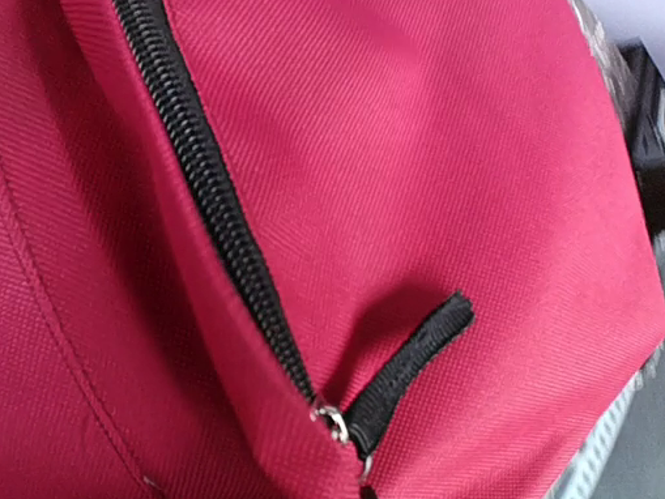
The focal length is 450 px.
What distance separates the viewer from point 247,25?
97mm

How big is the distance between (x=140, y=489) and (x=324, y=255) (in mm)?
67

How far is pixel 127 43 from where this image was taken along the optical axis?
0.076 meters

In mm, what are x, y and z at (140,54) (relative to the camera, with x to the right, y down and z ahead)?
(-38, -39, 77)

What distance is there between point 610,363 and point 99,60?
181mm

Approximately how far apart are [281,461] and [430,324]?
0.152ft

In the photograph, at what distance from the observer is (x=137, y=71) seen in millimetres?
77

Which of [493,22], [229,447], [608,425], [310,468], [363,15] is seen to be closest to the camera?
[310,468]

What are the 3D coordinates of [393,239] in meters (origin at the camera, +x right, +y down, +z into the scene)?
(0.015, -0.002, 0.110)

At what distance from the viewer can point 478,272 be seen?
118 millimetres

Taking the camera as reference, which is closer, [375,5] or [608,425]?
[375,5]

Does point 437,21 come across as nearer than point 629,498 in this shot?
Yes

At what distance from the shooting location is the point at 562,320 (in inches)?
5.07

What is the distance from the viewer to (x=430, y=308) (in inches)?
4.34

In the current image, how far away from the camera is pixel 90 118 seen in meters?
0.085

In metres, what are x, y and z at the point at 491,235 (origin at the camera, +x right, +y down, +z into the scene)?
(0.045, -0.004, 0.122)

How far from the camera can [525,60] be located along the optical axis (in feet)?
0.466

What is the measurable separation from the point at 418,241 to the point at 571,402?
0.261 ft

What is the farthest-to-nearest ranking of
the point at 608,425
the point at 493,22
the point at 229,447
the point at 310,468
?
the point at 608,425
the point at 493,22
the point at 229,447
the point at 310,468

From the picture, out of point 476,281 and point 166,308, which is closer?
point 166,308

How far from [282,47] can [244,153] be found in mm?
29

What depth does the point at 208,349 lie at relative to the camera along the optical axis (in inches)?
3.43

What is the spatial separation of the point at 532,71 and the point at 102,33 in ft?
0.451
